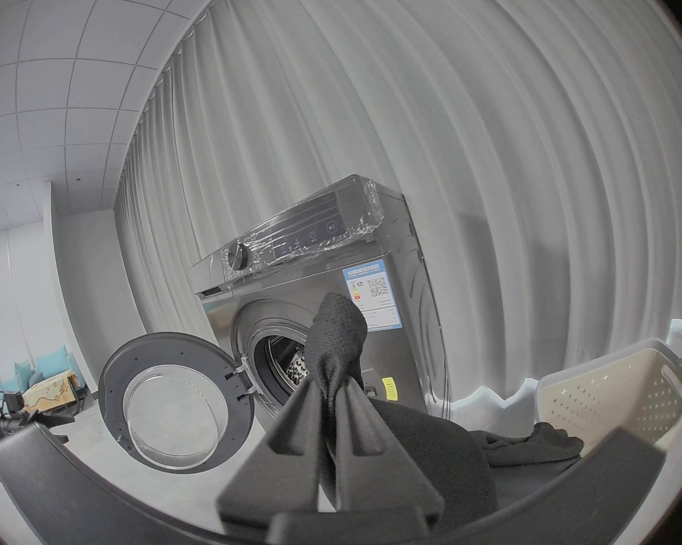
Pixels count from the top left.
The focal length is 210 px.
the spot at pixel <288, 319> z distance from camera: 42.5 centimeters
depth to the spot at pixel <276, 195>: 89.3 centimeters
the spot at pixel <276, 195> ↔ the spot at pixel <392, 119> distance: 57.6 centimeters
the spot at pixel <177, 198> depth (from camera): 119.3 centimeters
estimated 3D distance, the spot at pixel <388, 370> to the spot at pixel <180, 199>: 160.8 centimeters
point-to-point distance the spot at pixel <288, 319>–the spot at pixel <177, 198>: 144.1 centimeters
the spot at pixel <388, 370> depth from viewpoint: 33.9 centimeters
